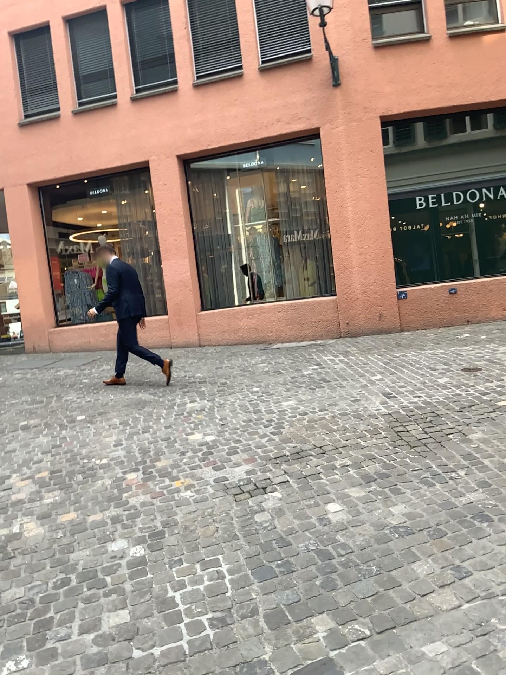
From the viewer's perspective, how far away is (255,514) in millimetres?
3102

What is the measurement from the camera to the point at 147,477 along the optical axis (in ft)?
12.4

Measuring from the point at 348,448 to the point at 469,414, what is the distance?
113 cm

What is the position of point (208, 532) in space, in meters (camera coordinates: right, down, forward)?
(-0.23, 1.07, 2.95)

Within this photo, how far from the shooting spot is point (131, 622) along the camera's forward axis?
229 centimetres

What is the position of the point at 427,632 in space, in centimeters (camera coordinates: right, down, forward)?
(65, 112, 206)

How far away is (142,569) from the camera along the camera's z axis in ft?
8.73

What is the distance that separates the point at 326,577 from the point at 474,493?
1.08 metres

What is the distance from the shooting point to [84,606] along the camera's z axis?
2422 millimetres

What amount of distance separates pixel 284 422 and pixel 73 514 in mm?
1911

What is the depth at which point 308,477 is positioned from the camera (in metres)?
3.51

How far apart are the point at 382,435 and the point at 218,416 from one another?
59.8 inches

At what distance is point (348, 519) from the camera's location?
2910mm

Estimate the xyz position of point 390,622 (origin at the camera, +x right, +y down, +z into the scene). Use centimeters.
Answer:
(53, 112, 214)

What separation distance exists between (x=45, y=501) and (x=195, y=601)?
5.31 feet

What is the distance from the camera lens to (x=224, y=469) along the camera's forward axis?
149 inches

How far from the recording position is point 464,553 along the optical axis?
2504mm
